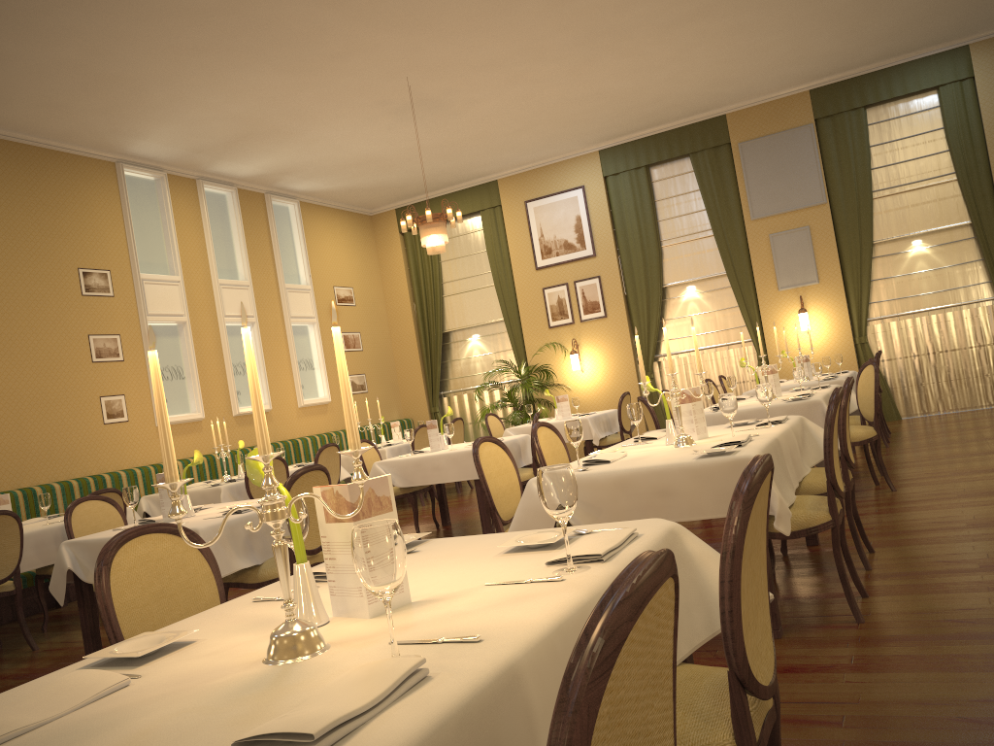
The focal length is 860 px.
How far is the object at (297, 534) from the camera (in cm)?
215.0
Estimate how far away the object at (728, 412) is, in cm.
411.6
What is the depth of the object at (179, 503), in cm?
458.8
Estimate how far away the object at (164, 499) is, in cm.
489.3
